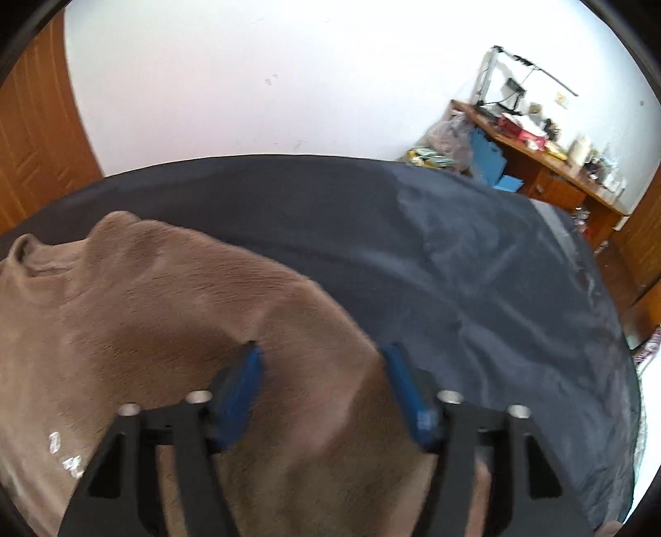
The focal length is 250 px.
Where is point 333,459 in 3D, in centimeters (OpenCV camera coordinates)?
(0.3, 7.0, 8.5)

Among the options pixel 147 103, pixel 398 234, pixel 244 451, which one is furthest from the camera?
pixel 147 103

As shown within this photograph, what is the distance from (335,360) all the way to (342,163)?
18.8 centimetres

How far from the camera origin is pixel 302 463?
0.274 ft

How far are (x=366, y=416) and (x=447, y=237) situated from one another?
151 mm

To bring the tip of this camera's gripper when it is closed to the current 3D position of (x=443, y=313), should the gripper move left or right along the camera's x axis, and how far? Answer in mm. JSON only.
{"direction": "right", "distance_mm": 72}

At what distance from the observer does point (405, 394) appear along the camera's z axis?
0.076 metres

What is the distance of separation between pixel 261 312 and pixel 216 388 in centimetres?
4.4

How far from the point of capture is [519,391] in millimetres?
121

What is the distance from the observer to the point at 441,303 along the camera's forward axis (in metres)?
0.152

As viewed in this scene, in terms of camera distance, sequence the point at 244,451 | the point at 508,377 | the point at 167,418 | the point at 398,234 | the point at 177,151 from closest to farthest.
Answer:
the point at 167,418 → the point at 244,451 → the point at 508,377 → the point at 398,234 → the point at 177,151

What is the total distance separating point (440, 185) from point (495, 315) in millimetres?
140

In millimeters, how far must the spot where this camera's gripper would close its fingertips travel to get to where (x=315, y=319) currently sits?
29

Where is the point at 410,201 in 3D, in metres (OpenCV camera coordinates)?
(0.072, -0.070, 0.202)

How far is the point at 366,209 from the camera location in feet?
0.622

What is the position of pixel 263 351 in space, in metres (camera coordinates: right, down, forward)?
(-0.027, 0.029, 0.103)

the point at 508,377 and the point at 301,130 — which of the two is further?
the point at 301,130

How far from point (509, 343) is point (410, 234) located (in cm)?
10.7

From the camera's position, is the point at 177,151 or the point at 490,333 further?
the point at 177,151

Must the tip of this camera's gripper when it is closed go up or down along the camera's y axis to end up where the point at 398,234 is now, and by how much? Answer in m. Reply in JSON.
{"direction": "up", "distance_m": 0.072}

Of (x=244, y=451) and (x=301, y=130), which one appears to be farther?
(x=301, y=130)

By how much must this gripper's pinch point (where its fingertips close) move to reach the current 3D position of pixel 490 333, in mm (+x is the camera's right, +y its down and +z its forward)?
(107, -3, 13)

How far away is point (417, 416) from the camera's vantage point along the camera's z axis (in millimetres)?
65

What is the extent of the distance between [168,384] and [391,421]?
98mm

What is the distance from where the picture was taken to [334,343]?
0.106 metres

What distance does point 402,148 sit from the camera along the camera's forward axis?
1198 mm

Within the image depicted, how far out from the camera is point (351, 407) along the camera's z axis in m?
0.094
